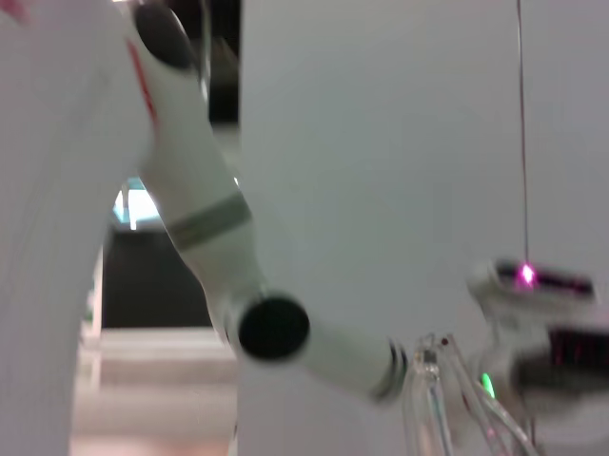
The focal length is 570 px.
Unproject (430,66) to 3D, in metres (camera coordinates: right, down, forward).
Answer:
(0.169, -0.231, 0.819)

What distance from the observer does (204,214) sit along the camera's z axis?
45.8 cm

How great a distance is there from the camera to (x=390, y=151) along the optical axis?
80.6 centimetres

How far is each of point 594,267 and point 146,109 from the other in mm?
602

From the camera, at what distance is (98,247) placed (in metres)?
0.310

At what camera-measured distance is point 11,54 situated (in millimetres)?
229

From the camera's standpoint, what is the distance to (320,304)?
2.592ft

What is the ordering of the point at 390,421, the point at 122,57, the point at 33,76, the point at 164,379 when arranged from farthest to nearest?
the point at 164,379
the point at 390,421
the point at 122,57
the point at 33,76

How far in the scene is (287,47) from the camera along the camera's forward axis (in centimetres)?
86.3

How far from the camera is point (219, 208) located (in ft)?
1.516

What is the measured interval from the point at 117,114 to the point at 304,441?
0.574 meters

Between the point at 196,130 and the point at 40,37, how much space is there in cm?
20.4

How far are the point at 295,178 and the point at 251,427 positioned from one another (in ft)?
1.148

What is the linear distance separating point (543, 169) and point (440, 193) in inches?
5.34

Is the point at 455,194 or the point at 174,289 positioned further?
the point at 174,289

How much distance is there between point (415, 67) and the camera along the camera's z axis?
0.823 metres

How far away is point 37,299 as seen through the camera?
10.31 inches

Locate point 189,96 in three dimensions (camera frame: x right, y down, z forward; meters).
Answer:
(-0.093, -0.102, 0.442)

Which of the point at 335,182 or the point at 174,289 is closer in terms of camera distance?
the point at 335,182

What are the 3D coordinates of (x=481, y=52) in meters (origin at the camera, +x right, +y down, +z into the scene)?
(0.236, -0.247, 0.809)

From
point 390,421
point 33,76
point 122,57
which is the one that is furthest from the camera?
point 390,421

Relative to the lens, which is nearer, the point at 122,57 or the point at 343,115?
the point at 122,57

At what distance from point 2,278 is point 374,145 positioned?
629mm
